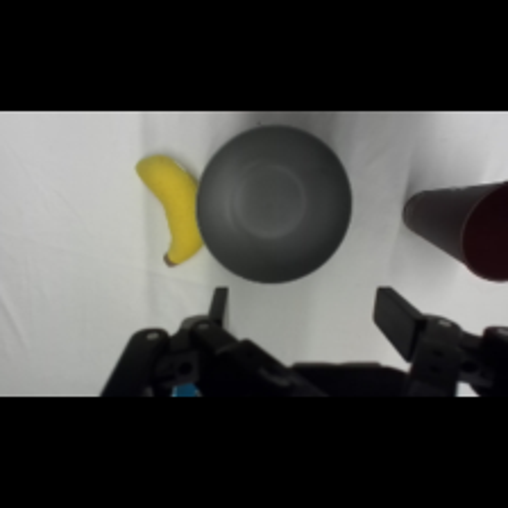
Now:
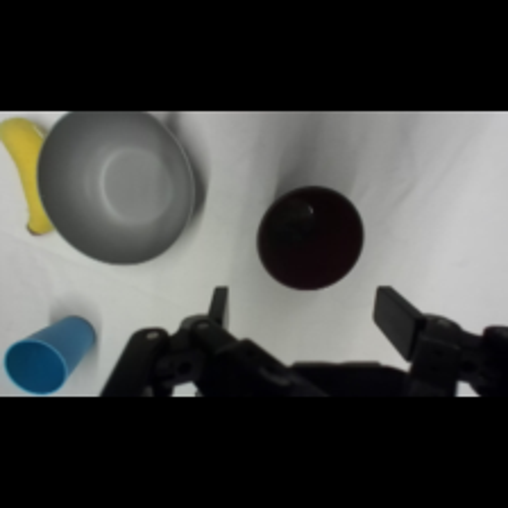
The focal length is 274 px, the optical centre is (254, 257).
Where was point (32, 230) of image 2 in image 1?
[170, 261]
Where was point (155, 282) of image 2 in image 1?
[288, 294]
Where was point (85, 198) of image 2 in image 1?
[223, 223]
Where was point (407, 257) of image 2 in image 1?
out of view
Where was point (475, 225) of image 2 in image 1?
out of view
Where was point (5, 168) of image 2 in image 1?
[137, 206]
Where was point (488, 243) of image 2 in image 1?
out of view
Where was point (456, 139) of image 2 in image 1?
out of view
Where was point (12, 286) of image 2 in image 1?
[148, 319]
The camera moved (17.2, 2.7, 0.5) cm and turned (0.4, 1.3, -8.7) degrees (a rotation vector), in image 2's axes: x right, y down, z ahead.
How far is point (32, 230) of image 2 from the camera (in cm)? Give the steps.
Match in image 1: (170, 261)
Lens distortion: small
With the camera's turn undone = (170, 261) rotated by (-0.4, -1.3, 8.7) degrees = (163, 250)
Parallax in x = 163 - 32 = 131 px
Pixels from centre = 163 - 254 = -91 px
Depth = (focal length × move right - pixels from centre × move ahead) / parallax = (274 × 17.2 - (-91) × 0.5) / 131 = (4712.8 - (-45.5)) / 131 = 4758.3 / 131 = 36.3 cm
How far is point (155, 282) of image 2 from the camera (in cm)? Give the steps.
Match in image 1: (288, 294)
Lens distortion: small
With the camera's turn undone = (288, 294) rotated by (-0.4, -1.3, 8.7) degrees = (276, 300)
Parallax in x = 276 - 155 = 121 px
Pixels from centre = 276 - 254 = 22 px
Depth = (focal length × move right - pixels from centre × move ahead) / parallax = (274 × 17.2 - 22 × 0.5) / 121 = (4712.8 - 11) / 121 = 4701.8 / 121 = 38.9 cm
